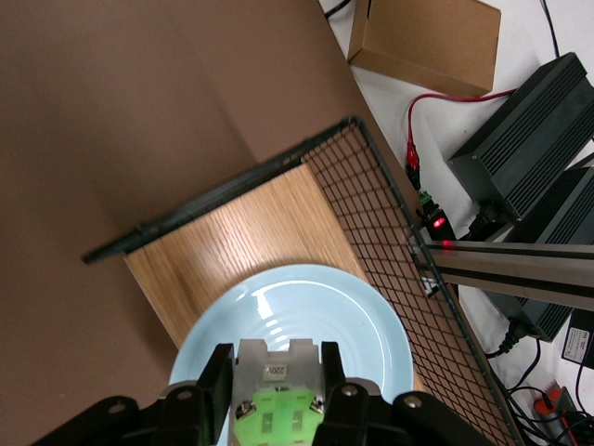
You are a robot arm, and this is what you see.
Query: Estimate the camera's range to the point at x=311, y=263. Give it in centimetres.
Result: 29 centimetres
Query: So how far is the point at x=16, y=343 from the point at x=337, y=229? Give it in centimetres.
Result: 35 centimetres
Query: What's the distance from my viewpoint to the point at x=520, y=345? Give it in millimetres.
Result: 547 millimetres
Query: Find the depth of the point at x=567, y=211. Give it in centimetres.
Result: 48 centimetres
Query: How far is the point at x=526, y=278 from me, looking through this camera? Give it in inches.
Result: 13 inches
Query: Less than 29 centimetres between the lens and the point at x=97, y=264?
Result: no
